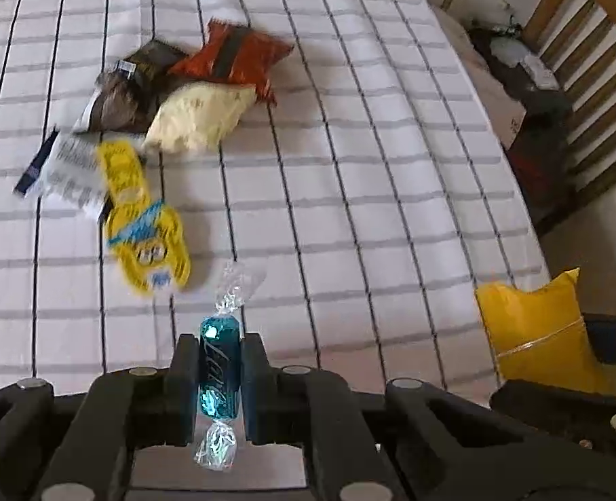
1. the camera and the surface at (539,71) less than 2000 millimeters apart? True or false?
True.
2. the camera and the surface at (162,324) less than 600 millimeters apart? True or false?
True.
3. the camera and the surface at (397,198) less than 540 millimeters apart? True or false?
True.
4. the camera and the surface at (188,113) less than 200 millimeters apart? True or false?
False.
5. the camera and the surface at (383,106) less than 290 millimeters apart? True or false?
False.
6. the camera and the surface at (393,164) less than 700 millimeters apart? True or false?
True.
